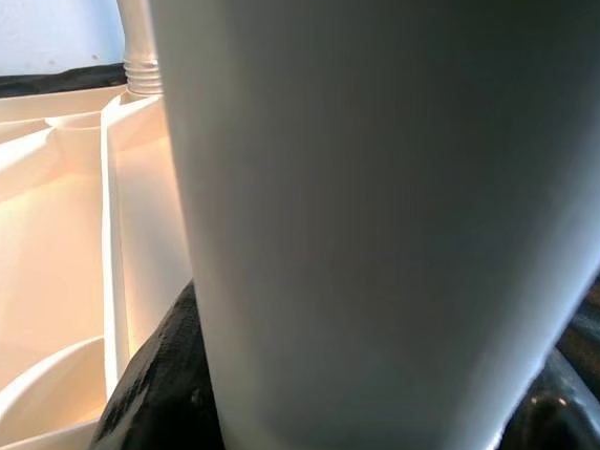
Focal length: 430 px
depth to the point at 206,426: 59 mm.
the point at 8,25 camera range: 432 mm.
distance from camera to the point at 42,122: 283 mm.
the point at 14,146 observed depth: 261 mm.
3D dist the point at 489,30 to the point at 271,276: 34 mm.
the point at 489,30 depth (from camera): 38 mm.
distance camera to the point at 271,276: 51 mm.
